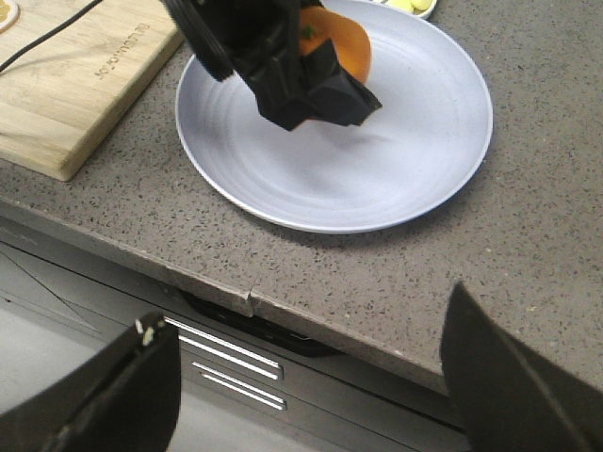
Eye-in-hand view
Relative to the camera, the spot at <174, 90> sits at a depth of 38.0 cm.
The z-distance from the camera to the spot at <494, 213> is 32.3 cm.
The spot at <155, 382> appears at a camera distance of 10.0 cm.
From the lens, the spot at <31, 61> is about 37.3 cm away.
The segment joining the spot at <413, 310> and the spot at <31, 61> has a length of 34.7 cm.
The spot at <269, 186> appears at a camera distance of 32.7 cm.
The real-world distance between the spot at <269, 186> and the spot at <494, 213> is approximately 15.7 cm.
Comparing how far the spot at <390, 137> and the spot at <413, 310> are from the camera, the nearer is the spot at <413, 310>.
